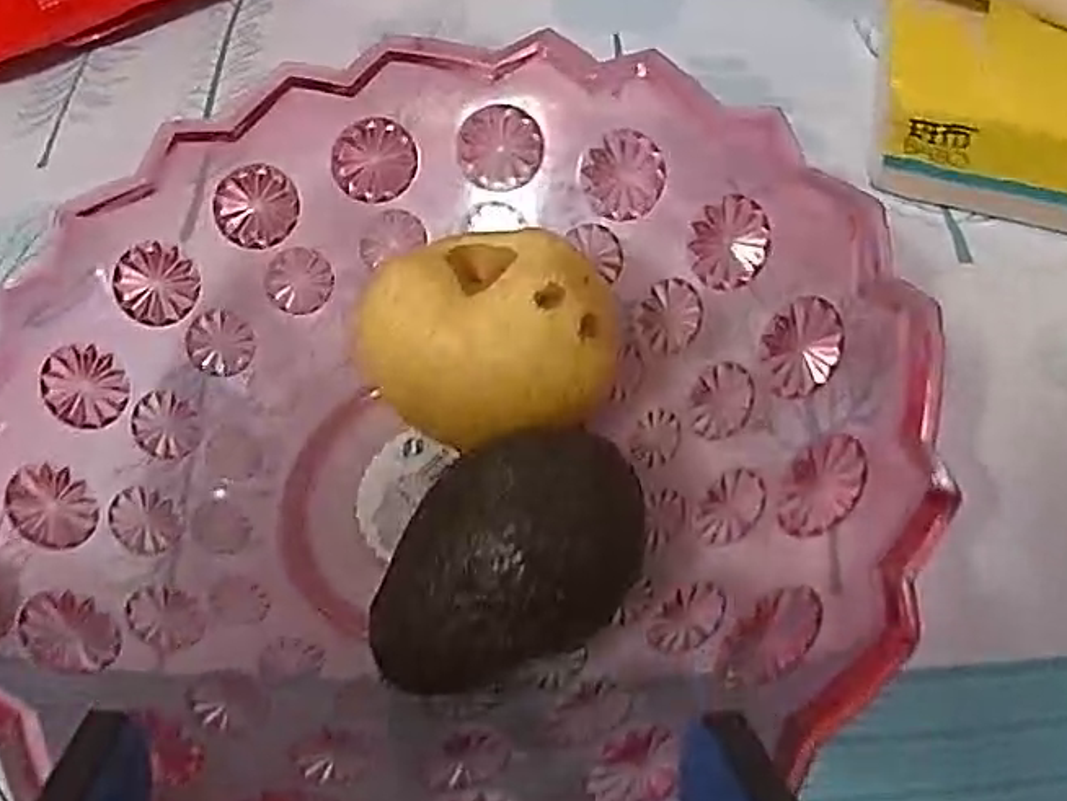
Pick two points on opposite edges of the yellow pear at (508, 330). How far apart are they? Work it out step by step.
True span ~ 7.5 cm
Edge pixels: (359, 369), (617, 303)
Span in pixels = sqrt((617 - 359)**2 + (369 - 303)**2) = 266 px
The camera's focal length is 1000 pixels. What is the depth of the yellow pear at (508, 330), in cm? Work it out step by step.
Depth = focal length * true span / span in pixels = 1000 * 7.5 / 266 = 28.2 cm
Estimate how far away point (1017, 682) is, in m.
0.240
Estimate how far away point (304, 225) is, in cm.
33.2
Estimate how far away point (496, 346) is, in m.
0.261
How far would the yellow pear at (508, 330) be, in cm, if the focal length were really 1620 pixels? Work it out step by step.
Depth = focal length * true span / span in pixels = 1620 * 7.5 / 266 = 45.7 cm
